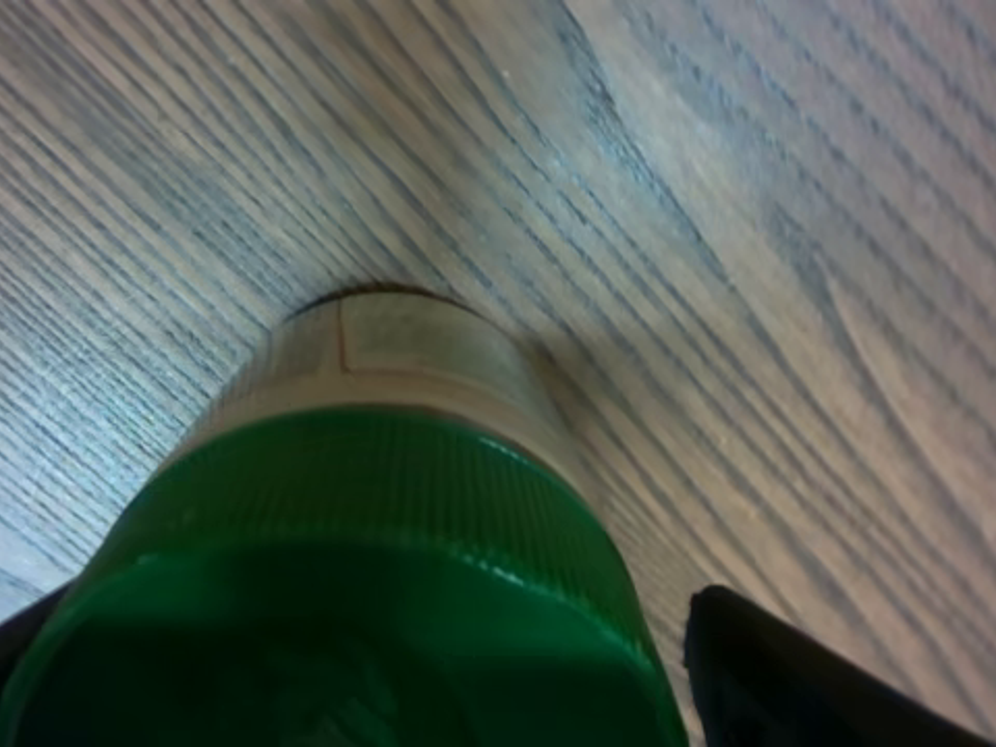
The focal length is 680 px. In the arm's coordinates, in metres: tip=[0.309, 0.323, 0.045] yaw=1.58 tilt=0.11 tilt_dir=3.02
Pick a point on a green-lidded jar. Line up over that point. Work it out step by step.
Green-lidded jar: at (351, 588)
Going straight down, the gripper lands at: (414, 459)
Offset right in the picture ~ -0.006 m
Offset up in the picture ~ 0.026 m (as if seen from straight overhead; perspective puts the point's pixel below the landing spot)
Picture right, in the arm's axes = (cos(yaw), sin(yaw)) = (cos(1.58), sin(1.58)) = (-0.009, 1.000)
Picture up, in the arm's axes = (-sin(yaw), cos(yaw)) = (-1.000, -0.009)
Move = offset right * picture right + offset up * picture up = -0.006 * (-0.009, 1.000) + 0.026 * (-1.000, -0.009) = (-0.026, -0.006) m
Goal = tip + move = (0.309, 0.323) + (-0.026, -0.006) = (0.283, 0.317) m
Length of the move = sqrt((-0.026)**2 + (-0.006)**2) = 0.027 m
Lined up before the move (within 0.02 m)? 0.027 >= 0.02, so no
